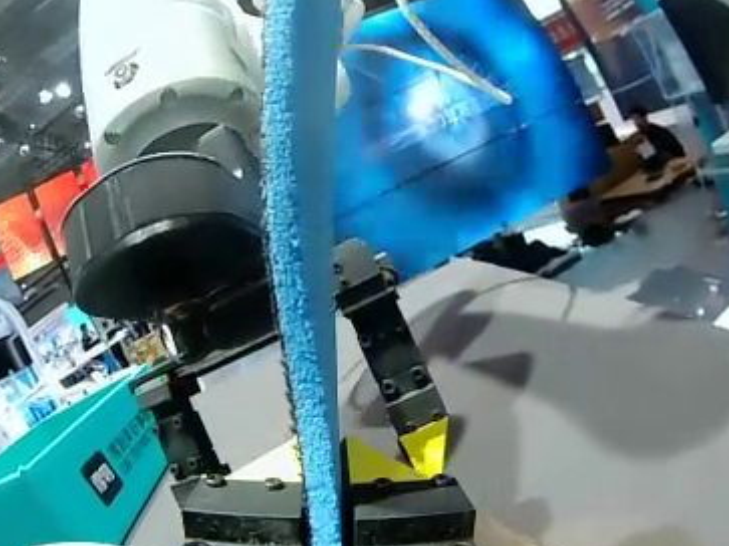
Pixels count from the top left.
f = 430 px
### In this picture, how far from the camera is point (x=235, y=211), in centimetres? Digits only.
12.8

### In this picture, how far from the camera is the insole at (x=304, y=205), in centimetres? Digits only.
6.2

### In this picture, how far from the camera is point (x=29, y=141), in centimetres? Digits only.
498.2

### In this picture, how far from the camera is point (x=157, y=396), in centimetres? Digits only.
17.6

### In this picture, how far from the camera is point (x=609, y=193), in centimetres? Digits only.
311.4

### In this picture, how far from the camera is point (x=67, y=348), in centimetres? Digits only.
480.8

